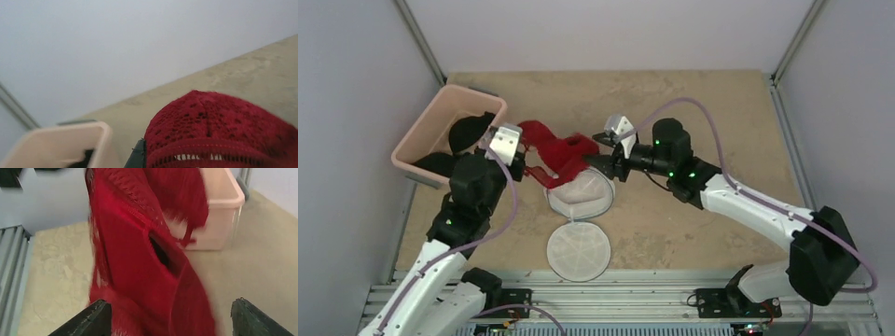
<question>Is the pointing axis of your fingers within 2 inches of the bin at (217, 205)? Return JSON.</question>
<answer>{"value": false}</answer>
<question>Advance the TCP 5 inches along its approach direction: would it remain short of the bin at (217, 205)? Return JSON.</question>
<answer>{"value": true}</answer>
